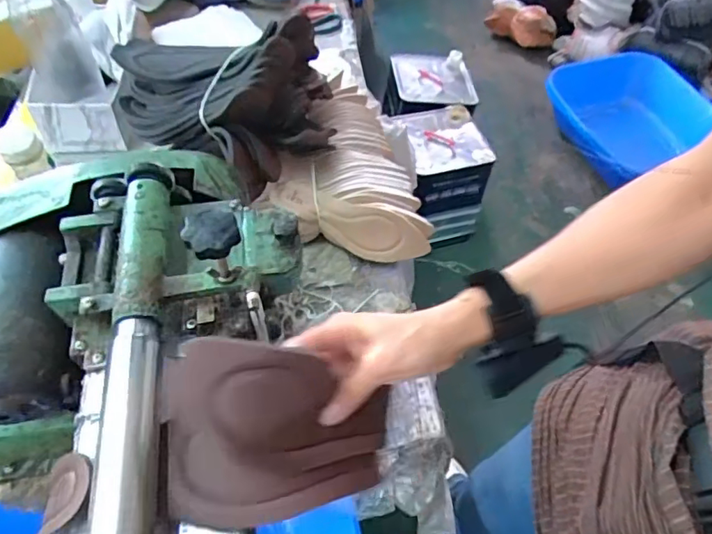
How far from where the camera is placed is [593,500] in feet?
1.46

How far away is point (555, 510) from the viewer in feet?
1.62

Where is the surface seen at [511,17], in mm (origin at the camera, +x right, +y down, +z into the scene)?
(566, -902, 1889)

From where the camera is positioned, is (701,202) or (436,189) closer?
(701,202)

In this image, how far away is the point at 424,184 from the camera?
4.365 ft

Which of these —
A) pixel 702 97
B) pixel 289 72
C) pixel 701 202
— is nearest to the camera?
pixel 701 202

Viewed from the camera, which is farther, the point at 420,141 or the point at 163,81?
the point at 420,141

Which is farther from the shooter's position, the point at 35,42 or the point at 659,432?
the point at 35,42

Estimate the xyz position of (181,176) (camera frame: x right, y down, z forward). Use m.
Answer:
(-0.166, -0.088, 0.525)

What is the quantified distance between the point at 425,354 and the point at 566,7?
1886 millimetres

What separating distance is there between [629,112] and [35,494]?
6.021 ft

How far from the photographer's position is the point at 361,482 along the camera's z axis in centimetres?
40.0

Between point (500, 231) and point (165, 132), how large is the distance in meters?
1.09

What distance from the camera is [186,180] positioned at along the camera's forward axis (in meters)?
0.53

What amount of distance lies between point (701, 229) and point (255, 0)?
0.97 m

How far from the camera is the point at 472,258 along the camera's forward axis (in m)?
1.52

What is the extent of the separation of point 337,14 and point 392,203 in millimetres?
547

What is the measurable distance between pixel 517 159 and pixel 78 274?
1.49 metres

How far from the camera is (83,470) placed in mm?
379

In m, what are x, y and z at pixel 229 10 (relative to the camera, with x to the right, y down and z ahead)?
(-0.230, -0.470, 0.985)

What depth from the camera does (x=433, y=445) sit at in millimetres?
616

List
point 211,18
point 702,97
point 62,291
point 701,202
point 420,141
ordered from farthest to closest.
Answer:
1. point 702,97
2. point 420,141
3. point 211,18
4. point 62,291
5. point 701,202

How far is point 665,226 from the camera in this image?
0.36 m
